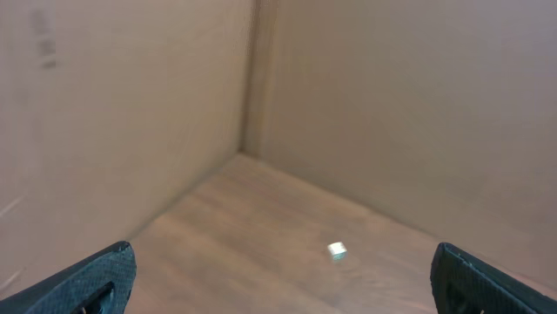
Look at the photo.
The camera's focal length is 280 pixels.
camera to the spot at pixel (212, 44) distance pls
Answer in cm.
About 72cm.
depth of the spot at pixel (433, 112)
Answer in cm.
The camera is 71cm from the spot at pixel (433, 112).
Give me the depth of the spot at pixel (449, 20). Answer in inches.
Its depth is about 24in.
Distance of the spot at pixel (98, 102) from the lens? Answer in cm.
The camera is 50cm from the spot at pixel (98, 102).
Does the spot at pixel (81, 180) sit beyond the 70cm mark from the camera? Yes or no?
No
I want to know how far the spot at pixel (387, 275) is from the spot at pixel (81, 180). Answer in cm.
I'd say 72cm.
